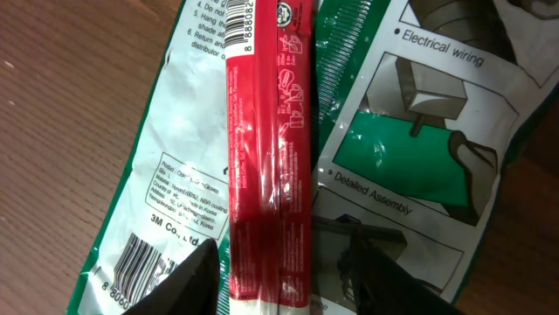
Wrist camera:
Using depth, how far is pixel (x=208, y=224) from pixel (x=344, y=185)? Answer: 5.4 cm
Is pixel (x=535, y=213) farther from the camera than pixel (x=106, y=289), or is it the other way around? Answer: pixel (x=106, y=289)
Looking at this photo, what's the depth of pixel (x=359, y=33)? Answer: 8.8 cm
how far away is pixel (x=487, y=266) from the camera in this shot Answer: 10.0 cm
